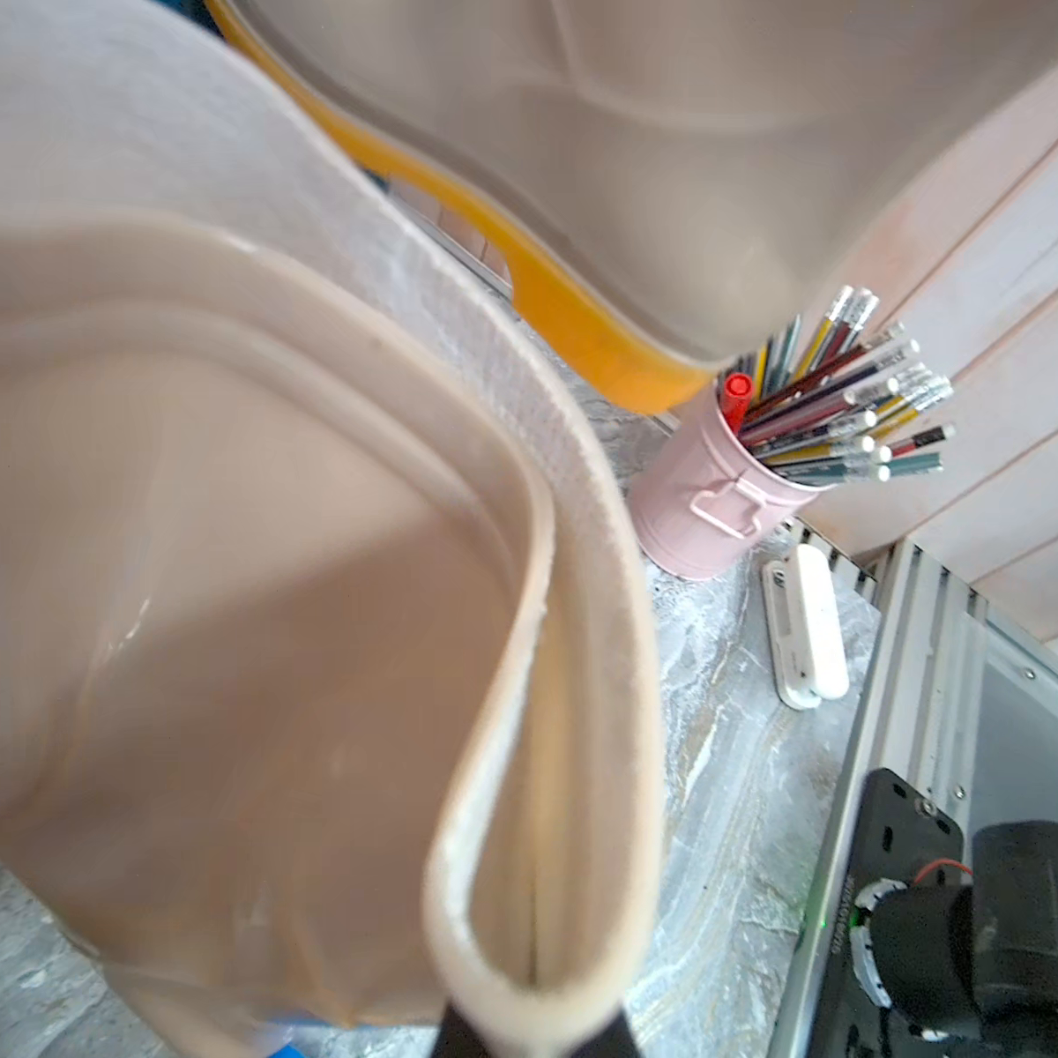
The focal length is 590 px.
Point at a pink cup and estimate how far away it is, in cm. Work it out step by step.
Position in the image: (709, 501)
Edge pixels: (656, 457), (762, 538)
Apparent size = √((762 − 656)² + (538 − 457)²) = 133 px
True size ≈ 8.2 cm
Distance from the camera = focal length × true size / apparent size = 590 × 8.2 / 133 = 36.4 cm
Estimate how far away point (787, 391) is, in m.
0.347
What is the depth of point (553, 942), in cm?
7.2
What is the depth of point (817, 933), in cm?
33.4
